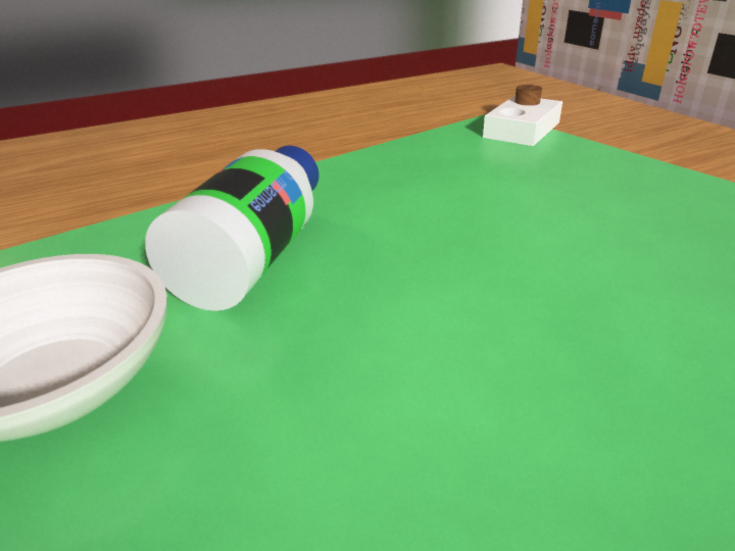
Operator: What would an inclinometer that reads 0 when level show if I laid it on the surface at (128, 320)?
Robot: Approximately 46 degrees
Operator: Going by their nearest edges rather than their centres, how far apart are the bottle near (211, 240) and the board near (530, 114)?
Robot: Approximately 17 cm
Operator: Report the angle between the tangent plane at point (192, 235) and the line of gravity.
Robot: Approximately 0 degrees
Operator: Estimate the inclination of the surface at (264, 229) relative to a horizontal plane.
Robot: Approximately 70 degrees
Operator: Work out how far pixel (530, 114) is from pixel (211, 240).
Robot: Approximately 29 cm
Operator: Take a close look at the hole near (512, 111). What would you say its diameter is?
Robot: Approximately 2 cm
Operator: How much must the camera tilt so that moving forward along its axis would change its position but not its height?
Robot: Approximately 32 degrees
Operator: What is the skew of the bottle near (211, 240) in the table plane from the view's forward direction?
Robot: Approximately 18 degrees
